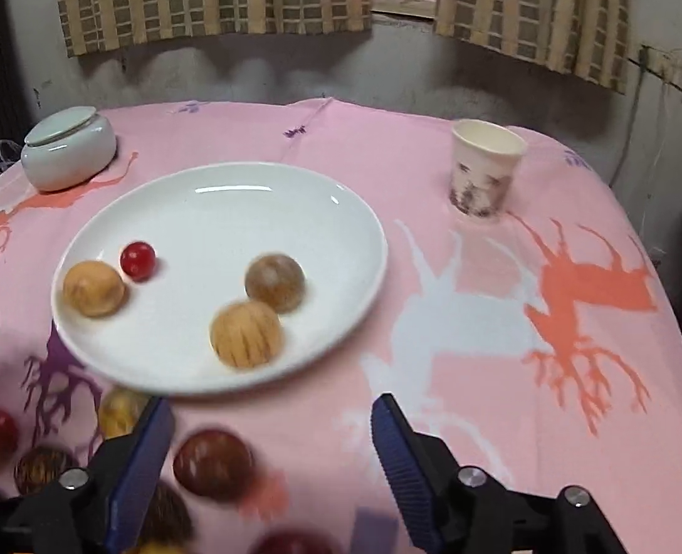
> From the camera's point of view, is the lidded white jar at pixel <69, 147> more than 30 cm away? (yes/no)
Yes
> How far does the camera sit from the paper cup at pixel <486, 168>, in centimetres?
It's about 30.8 cm away.
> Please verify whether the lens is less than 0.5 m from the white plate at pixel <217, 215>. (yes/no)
Yes
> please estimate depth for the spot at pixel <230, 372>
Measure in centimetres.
21.8 cm.
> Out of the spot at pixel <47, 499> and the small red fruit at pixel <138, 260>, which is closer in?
Looks like the spot at pixel <47, 499>.
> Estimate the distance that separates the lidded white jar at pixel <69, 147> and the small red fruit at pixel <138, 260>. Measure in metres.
Roughly 0.255 m in a straight line.
